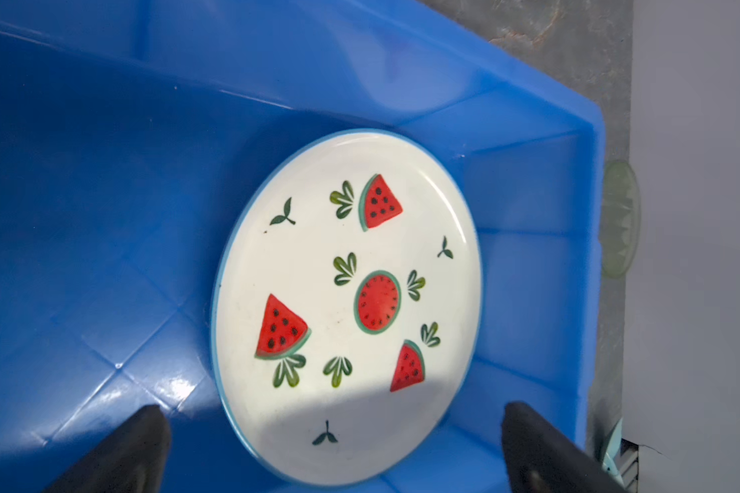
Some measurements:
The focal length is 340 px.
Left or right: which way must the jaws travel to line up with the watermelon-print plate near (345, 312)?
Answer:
Right
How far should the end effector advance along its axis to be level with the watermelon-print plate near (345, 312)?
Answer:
10.8 cm
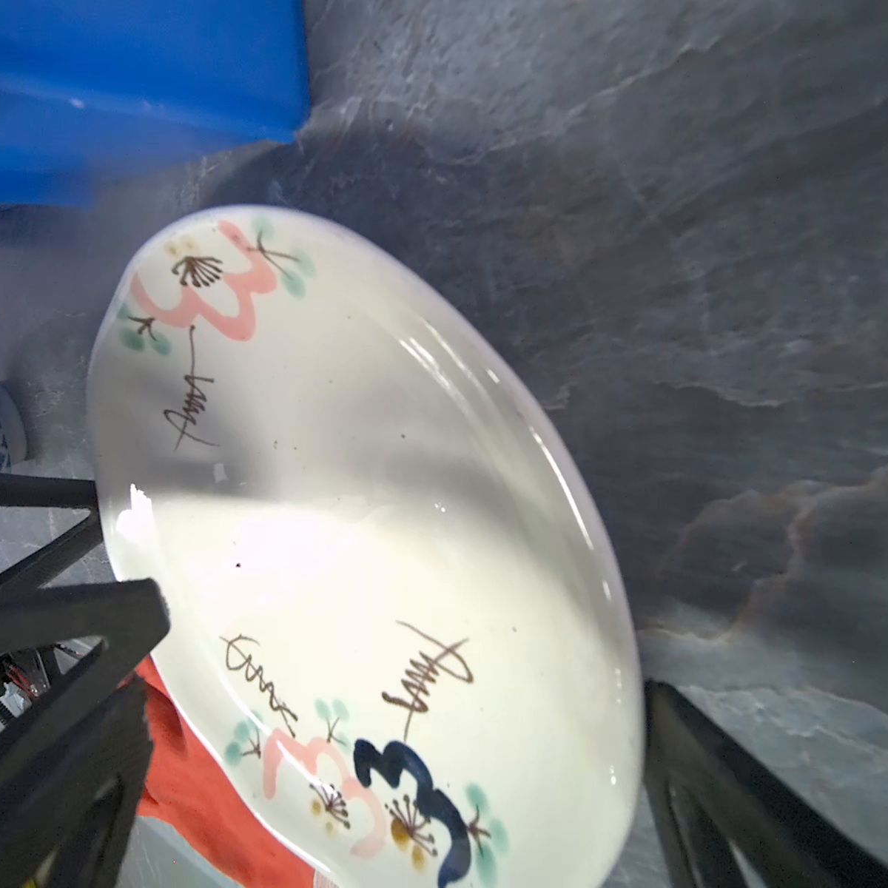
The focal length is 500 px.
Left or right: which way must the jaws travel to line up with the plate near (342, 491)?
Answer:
Left
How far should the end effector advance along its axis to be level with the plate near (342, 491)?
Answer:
5.6 cm
